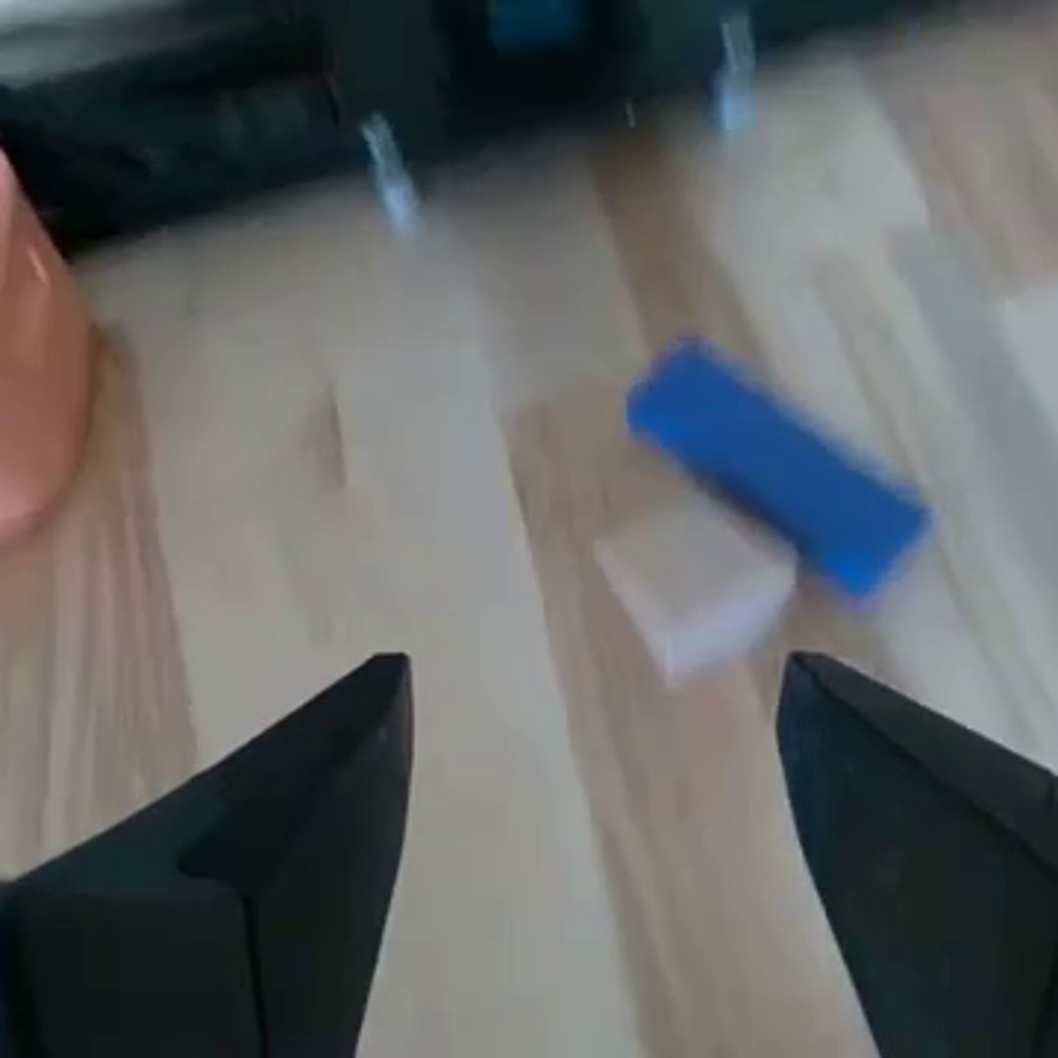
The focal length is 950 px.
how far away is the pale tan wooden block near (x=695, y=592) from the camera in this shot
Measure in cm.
23

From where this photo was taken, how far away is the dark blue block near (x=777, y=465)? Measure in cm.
24

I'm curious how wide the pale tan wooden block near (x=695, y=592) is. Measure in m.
0.04

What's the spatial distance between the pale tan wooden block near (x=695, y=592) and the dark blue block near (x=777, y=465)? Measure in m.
0.04

